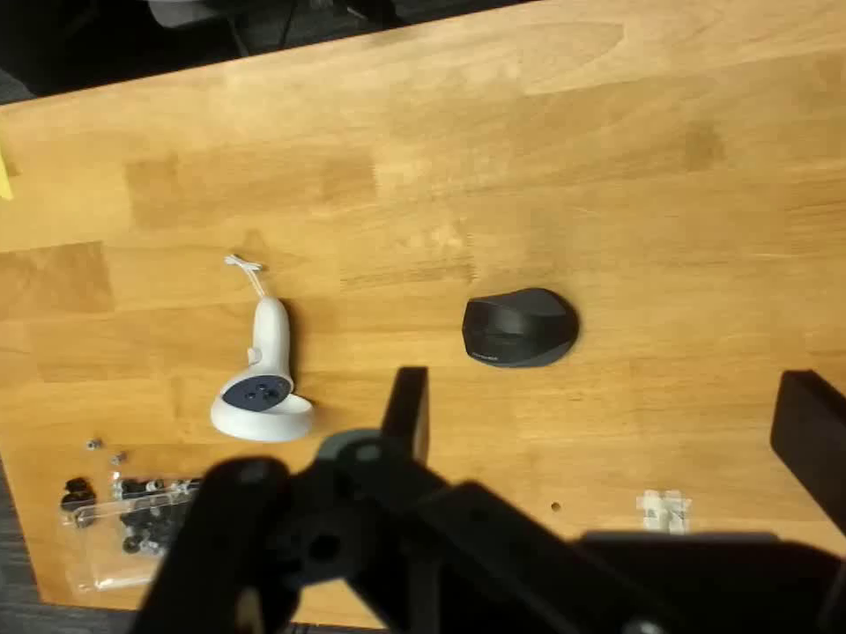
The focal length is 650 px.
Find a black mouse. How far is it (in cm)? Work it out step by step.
Position in the image: (523, 322)
Edge pixels: (463, 327), (578, 327)
Size in pixels = 578 − 463 = 115 px
True size ≈ 10.2 cm
Distance from the camera = focal length × true size / size in pixels = 650 × 10.2 / 115 = 57.7 cm
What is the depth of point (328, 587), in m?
0.720
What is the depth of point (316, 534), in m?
0.113
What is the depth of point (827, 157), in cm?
49.3
